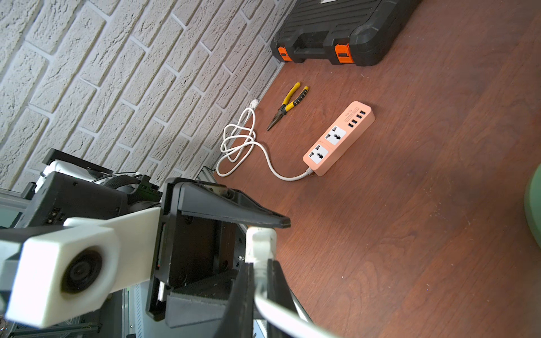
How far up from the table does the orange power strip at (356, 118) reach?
It's 3.3 cm tall.
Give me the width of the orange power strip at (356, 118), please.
It's about 5.6 cm across.
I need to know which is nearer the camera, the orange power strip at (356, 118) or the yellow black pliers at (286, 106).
Looks like the orange power strip.
